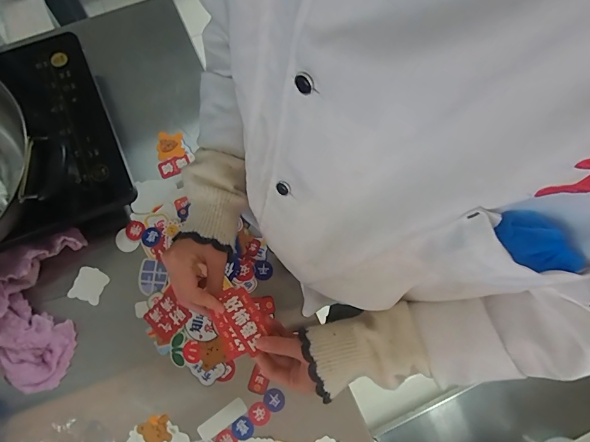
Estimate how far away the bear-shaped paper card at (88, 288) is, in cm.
51.9
